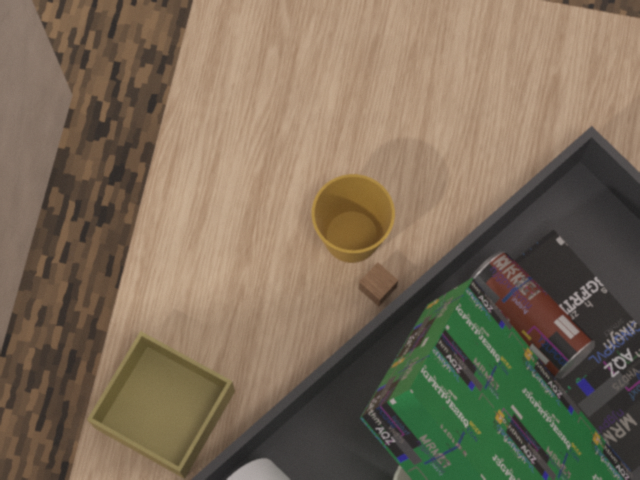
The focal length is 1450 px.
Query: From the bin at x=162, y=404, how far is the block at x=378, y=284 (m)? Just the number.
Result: 0.25
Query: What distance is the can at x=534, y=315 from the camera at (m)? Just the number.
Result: 1.42
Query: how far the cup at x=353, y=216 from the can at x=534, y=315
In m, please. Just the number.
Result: 0.23
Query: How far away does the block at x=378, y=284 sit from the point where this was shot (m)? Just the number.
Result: 1.49
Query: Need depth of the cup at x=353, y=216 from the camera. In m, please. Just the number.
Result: 1.54
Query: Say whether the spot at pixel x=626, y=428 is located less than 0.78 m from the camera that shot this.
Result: no
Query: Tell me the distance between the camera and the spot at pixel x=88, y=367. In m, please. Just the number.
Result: 2.12
